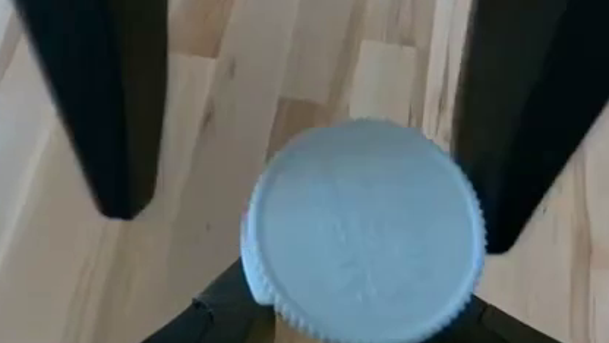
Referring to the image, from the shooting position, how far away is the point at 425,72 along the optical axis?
301 millimetres

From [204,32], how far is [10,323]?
207mm

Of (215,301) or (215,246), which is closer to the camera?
(215,301)

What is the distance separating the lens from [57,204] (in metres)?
0.272

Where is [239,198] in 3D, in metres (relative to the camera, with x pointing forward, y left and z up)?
(0.275, 0.038, -0.016)

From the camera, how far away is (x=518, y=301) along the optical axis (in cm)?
25.6

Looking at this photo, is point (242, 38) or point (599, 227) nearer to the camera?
point (599, 227)

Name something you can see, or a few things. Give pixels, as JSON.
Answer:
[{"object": "white cap", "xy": [362, 233]}]

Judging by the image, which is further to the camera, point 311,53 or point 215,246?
point 311,53

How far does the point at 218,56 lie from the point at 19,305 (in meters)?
0.187

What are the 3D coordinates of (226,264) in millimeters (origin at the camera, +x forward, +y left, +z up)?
(262, 44, -52)

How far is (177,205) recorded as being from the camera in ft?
0.894

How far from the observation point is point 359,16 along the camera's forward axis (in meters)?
0.315

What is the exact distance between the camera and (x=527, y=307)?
255mm

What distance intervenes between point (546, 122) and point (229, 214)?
223 millimetres

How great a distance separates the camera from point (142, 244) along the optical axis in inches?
10.44

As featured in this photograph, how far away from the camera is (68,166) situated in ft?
0.920

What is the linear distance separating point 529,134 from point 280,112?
9.23 inches
